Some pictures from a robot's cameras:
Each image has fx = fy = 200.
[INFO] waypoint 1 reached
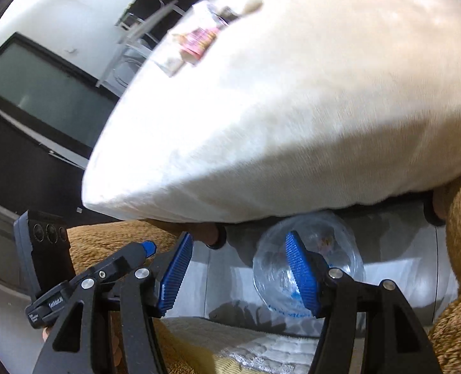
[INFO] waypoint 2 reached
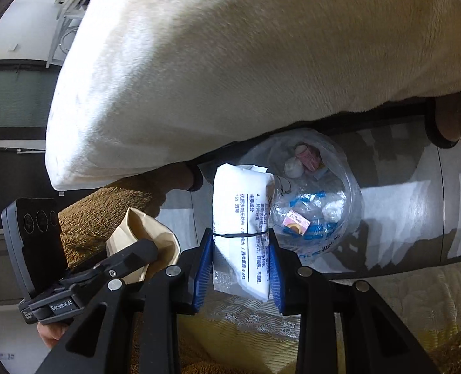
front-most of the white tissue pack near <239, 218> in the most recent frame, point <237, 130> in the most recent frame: white tissue pack near <239, 218> in the most recent frame
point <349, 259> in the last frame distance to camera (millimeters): 392
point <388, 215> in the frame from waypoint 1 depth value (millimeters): 384
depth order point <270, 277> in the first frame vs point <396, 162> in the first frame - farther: point <270, 277> in the first frame
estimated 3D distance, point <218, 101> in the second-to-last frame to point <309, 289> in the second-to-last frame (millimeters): 174
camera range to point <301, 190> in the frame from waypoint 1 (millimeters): 191
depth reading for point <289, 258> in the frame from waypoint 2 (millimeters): 87
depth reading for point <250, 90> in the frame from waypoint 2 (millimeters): 109
